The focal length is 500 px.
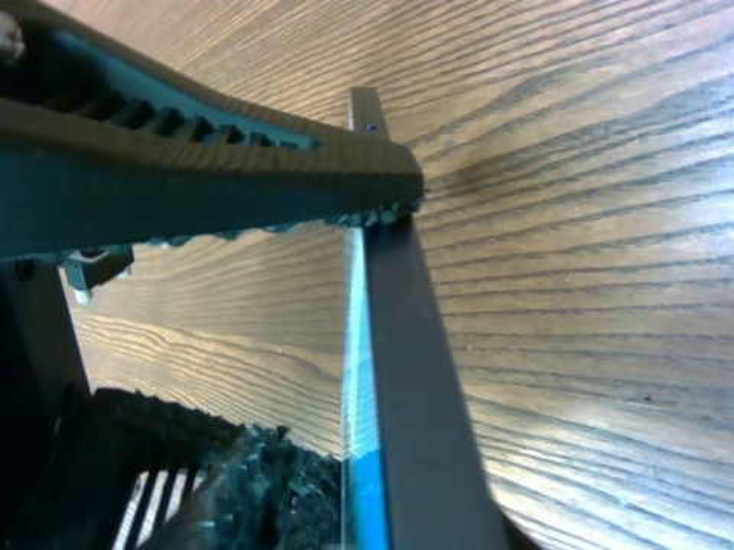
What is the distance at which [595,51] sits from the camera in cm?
17.3

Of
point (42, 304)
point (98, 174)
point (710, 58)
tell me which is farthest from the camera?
point (710, 58)

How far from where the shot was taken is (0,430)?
0.10m

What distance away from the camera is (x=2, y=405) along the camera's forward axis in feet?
0.33

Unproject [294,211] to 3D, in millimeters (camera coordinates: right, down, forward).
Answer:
(-9, -8, 62)

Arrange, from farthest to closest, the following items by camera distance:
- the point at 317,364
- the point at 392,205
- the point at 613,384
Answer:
the point at 317,364, the point at 613,384, the point at 392,205

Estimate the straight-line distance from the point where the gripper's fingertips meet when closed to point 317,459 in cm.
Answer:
2.9

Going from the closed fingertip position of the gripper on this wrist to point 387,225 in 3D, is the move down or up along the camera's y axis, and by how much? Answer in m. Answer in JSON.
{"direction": "up", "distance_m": 0.041}

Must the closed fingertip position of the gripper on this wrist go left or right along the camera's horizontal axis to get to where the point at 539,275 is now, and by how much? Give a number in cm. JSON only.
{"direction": "right", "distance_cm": 6.8}

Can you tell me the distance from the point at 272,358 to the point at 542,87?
21.4cm

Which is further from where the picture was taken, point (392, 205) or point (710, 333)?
point (710, 333)

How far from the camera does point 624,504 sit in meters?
0.17

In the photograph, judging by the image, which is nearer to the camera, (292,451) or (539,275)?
(292,451)

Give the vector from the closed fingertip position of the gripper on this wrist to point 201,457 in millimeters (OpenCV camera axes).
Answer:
(-39, 12, 29)

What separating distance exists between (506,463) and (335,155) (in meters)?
0.17

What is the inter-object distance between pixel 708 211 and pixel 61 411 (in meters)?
0.19

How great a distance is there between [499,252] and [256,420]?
0.21m

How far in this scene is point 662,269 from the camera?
0.16m

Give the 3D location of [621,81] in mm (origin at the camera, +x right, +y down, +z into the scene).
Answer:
(85, -65, 168)

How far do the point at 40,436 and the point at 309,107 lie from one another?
0.703 ft

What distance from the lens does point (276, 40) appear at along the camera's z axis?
0.30 meters

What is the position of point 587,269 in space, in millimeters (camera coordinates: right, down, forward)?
(78, -2, 178)

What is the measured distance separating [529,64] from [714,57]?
0.195ft

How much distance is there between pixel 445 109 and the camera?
0.22m

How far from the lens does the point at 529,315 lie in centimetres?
19.3

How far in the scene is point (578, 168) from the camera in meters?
0.18

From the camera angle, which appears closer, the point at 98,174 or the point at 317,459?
the point at 98,174
